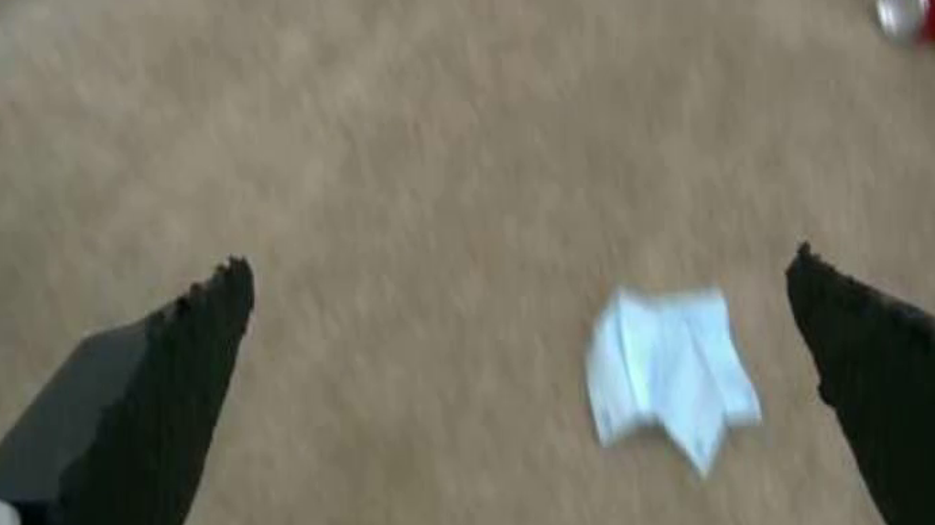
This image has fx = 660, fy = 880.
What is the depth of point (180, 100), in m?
0.546
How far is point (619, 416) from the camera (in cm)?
44.5
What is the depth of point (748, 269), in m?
0.544
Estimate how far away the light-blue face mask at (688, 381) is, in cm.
49.5
